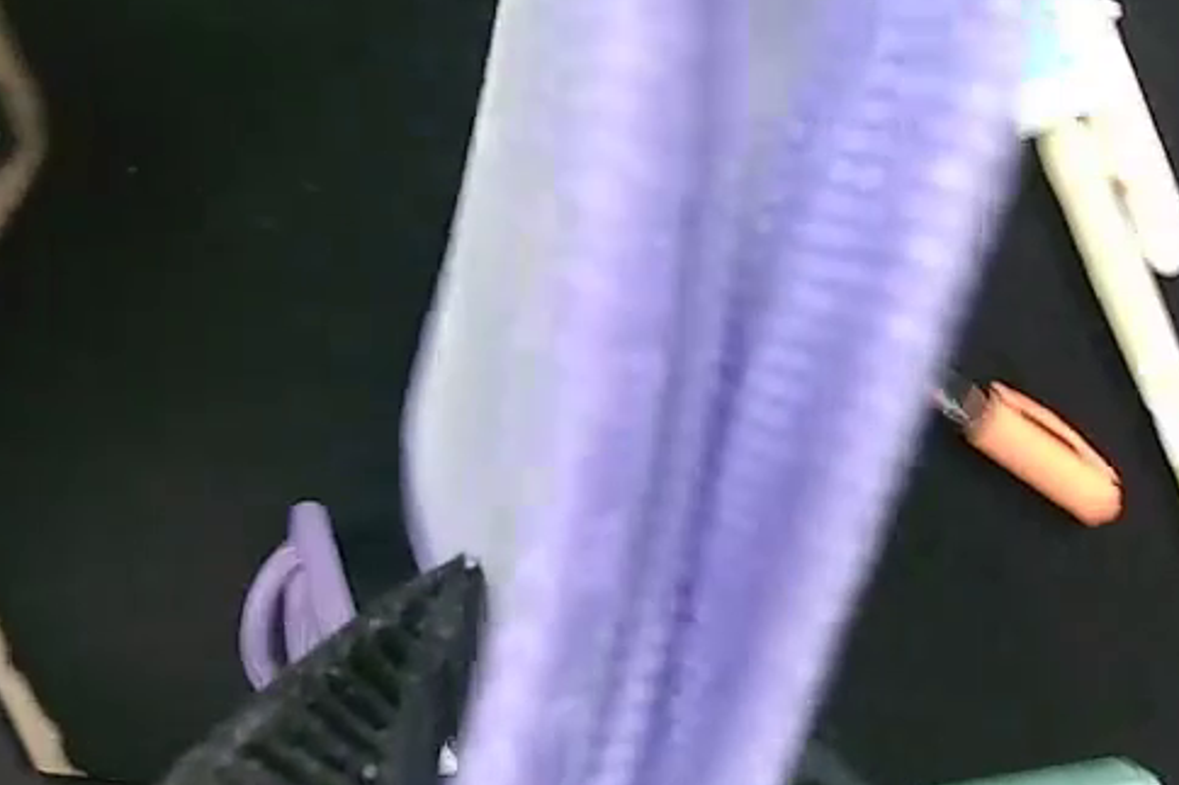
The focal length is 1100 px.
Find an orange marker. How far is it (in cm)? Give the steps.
Pixel: (1012, 428)
Endpoints: (945, 381), (1120, 505)
Span in the image = sqrt((1120 - 945)^2 + (505 - 381)^2) = 214 px
True span ≈ 5.6 cm
Depth = focal length * true span / span in the image = 1100 * 5.6 / 214 = 28.8 cm
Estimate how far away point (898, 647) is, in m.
0.279
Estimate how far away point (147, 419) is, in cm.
25.3
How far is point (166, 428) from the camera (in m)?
0.254
